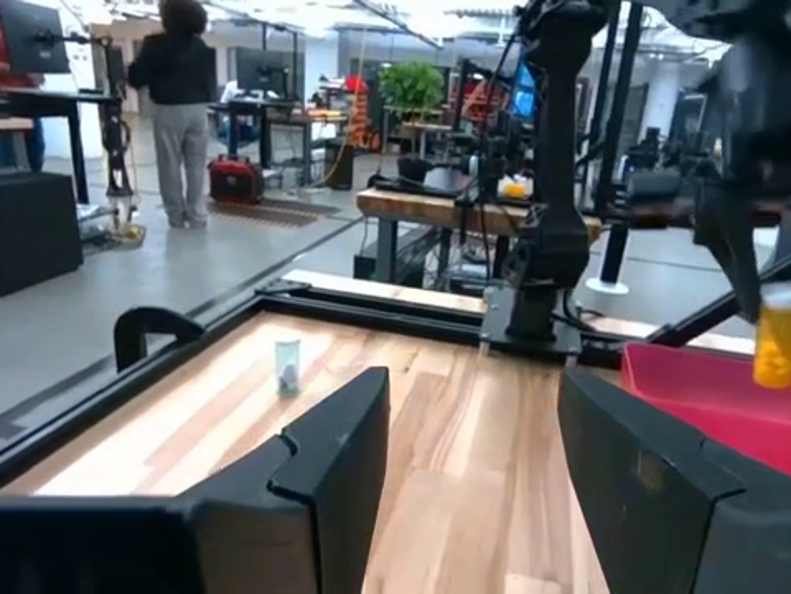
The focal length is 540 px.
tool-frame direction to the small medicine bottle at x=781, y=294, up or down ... down
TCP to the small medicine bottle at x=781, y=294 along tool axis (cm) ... 22.7
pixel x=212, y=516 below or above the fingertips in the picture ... below
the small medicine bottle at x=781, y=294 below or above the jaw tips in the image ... above
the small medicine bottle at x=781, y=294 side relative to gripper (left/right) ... right
